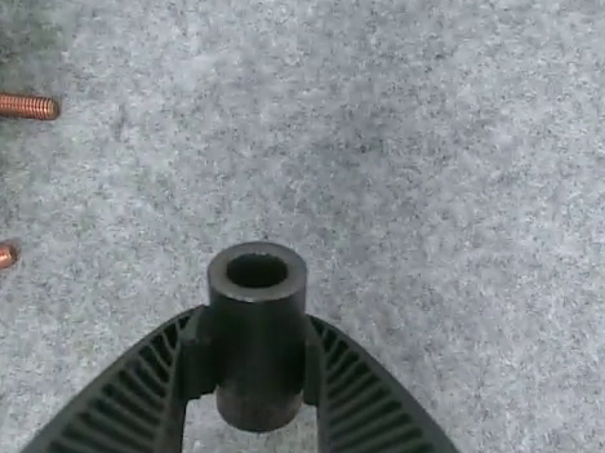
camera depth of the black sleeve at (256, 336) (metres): 0.110
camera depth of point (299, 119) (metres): 0.259
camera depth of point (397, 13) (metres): 0.269
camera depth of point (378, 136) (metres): 0.258
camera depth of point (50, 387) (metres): 0.235
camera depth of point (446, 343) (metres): 0.242
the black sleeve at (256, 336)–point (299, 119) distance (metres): 0.164
